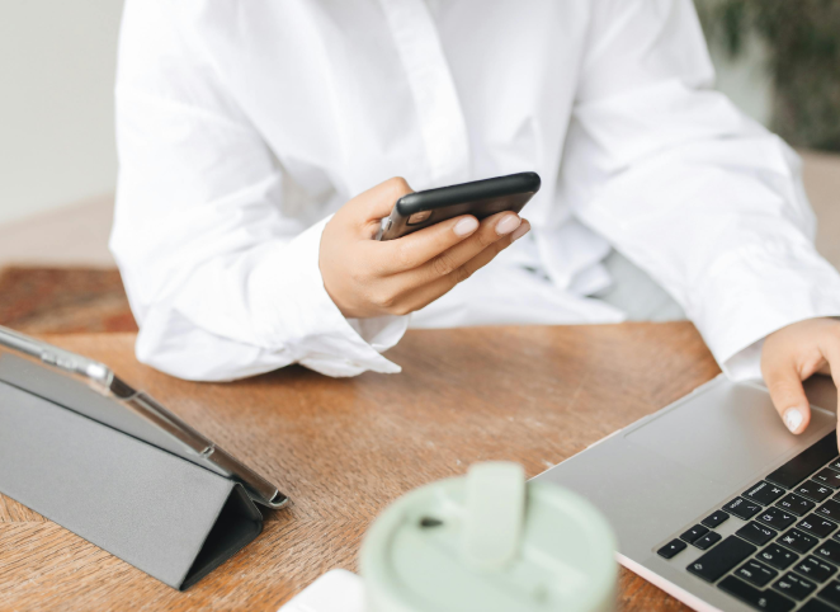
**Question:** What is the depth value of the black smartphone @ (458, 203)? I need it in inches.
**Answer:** 26.0 inches

